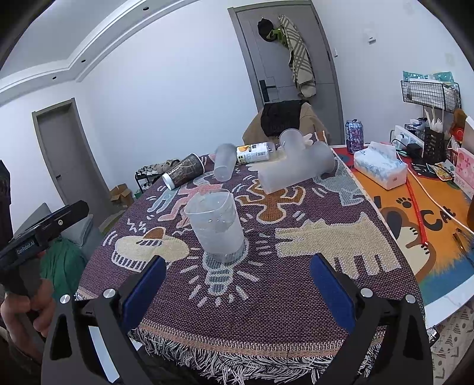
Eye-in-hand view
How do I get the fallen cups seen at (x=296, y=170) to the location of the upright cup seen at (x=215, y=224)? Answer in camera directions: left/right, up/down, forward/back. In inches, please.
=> Left 6.5 inches / down 4.0 inches / back 6.5 inches.
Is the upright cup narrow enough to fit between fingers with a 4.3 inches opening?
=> Yes.
